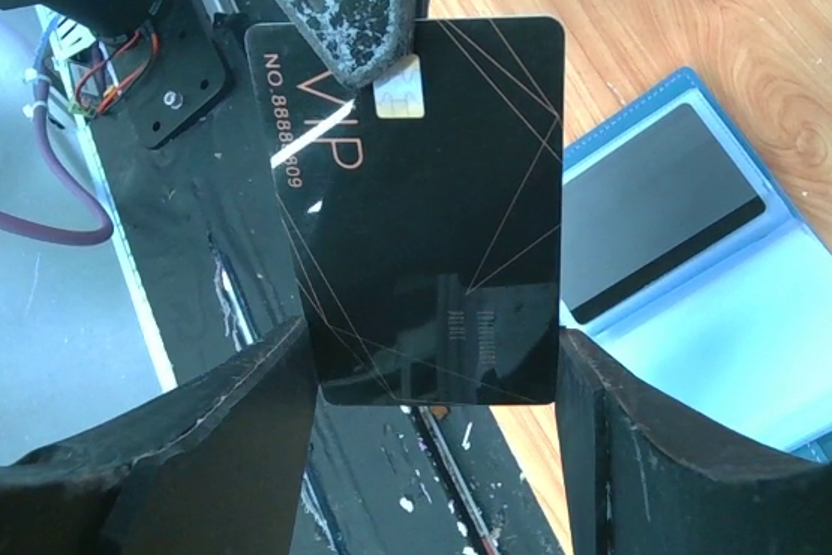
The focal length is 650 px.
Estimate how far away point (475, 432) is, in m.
0.286
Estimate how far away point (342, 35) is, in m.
0.099
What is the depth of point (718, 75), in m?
0.264
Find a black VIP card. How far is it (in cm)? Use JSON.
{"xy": [413, 158], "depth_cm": 11.4}
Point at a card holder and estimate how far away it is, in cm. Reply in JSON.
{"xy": [735, 315], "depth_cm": 23.4}
